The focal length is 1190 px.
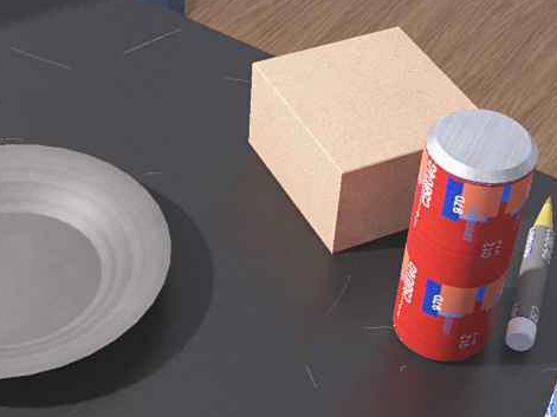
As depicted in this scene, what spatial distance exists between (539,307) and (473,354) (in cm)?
5.0

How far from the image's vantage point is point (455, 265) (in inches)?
22.49

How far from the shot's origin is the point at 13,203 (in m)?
0.69

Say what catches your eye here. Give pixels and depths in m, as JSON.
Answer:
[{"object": "marker", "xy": [531, 282], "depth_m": 0.650}, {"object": "plate", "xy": [0, 261], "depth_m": 0.656}]

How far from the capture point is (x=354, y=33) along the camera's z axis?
2.41 meters

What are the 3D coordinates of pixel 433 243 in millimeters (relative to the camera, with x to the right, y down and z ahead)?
(75, 17, 570)

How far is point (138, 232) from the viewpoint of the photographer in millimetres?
661

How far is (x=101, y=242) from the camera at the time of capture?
26.29 inches

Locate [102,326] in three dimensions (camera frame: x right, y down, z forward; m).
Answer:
(-0.090, 0.061, 0.610)

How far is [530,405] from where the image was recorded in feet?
1.99

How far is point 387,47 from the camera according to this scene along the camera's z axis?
72.4cm

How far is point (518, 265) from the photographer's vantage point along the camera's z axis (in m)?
0.68
